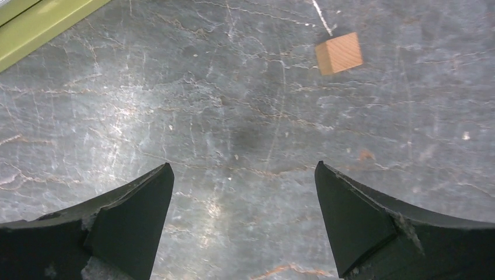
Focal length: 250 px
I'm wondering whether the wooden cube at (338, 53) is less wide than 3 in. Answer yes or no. yes
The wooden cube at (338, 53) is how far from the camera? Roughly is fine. 0.23 m or so.
